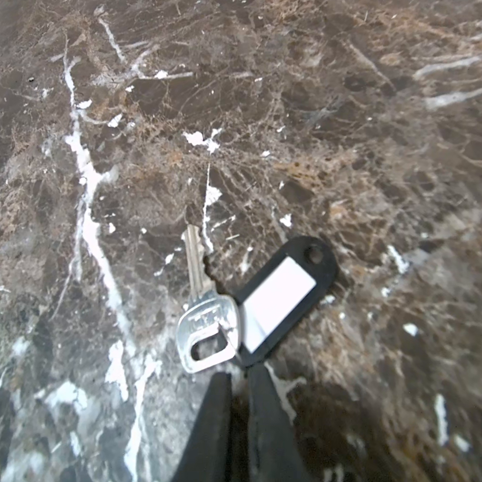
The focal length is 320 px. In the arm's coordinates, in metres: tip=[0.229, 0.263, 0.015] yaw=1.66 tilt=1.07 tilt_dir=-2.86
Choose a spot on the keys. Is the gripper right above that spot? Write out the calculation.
Keys: pixel (212, 314)
Going straight down, the gripper lands at: (246, 390)
Offset right in the image: about -0.011 m
Offset up in the image: about 0.022 m
Image right, in the arm's axes = (cos(yaw), sin(yaw)) = (cos(1.66), sin(1.66)) = (-0.089, 0.996)
Image up, in the arm's axes = (-sin(yaw), cos(yaw)) = (-0.996, -0.089)
Move = offset right * image right + offset up * image up = -0.011 * (-0.089, 0.996) + 0.022 * (-0.996, -0.089) = (-0.021, -0.013) m
Goal = tip + move = (0.229, 0.263) + (-0.021, -0.013) = (0.208, 0.250) m
Length of the move = sqrt((-0.021)^2 + (-0.013)^2) = 0.025 m
Lined up (within 0.02 m)? 0.025 >= 0.02, so no
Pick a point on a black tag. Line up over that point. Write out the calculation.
Black tag: pixel (319, 252)
Going straight down, the gripper lands at: (246, 390)
Offset right in the image: about 0.028 m
Offset up in the image: about 0.039 m
Image right, in the arm's axes = (cos(yaw), sin(yaw)) = (cos(1.66), sin(1.66)) = (-0.089, 0.996)
Image up, in the arm's axes = (-sin(yaw), cos(yaw)) = (-0.996, -0.089)
Move = offset right * image right + offset up * image up = 0.028 * (-0.089, 0.996) + 0.039 * (-0.996, -0.089) = (-0.041, 0.024) m
Goal = tip + move = (0.229, 0.263) + (-0.041, 0.024) = (0.188, 0.287) m
Length of the move = sqrt((-0.041)^2 + 0.024^2) = 0.048 m
Lined up before moving (within 0.02 m)? 0.048 >= 0.02, so no
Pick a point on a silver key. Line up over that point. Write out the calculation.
Silver key: pixel (193, 255)
Going straight down, the gripper lands at: (246, 390)
Offset right in the image: about -0.022 m
Offset up in the image: about 0.045 m
Image right, in the arm's axes = (cos(yaw), sin(yaw)) = (cos(1.66), sin(1.66)) = (-0.089, 0.996)
Image up, in the arm's axes = (-sin(yaw), cos(yaw)) = (-0.996, -0.089)
Move = offset right * image right + offset up * image up = -0.022 * (-0.089, 0.996) + 0.045 * (-0.996, -0.089) = (-0.043, -0.026) m
Goal = tip + move = (0.229, 0.263) + (-0.043, -0.026) = (0.186, 0.237) m
Length of the move = sqrt((-0.043)^2 + (-0.026)^2) = 0.050 m
Lined up before moving (within 0.02 m)? 0.050 >= 0.02, so no
